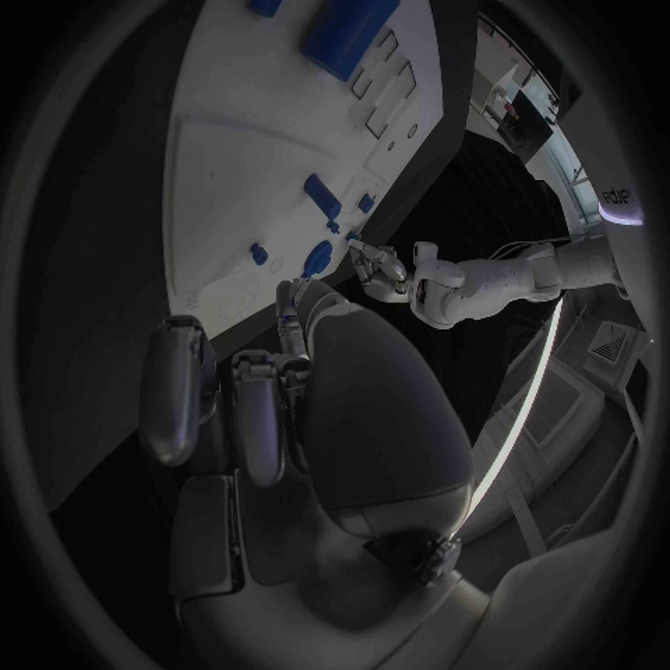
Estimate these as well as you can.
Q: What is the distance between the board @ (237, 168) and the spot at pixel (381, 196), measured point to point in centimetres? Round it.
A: 32cm
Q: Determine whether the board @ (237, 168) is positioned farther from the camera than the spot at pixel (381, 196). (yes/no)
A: no
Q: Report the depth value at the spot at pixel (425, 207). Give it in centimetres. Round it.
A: 90cm
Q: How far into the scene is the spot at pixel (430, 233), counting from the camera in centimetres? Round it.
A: 91cm
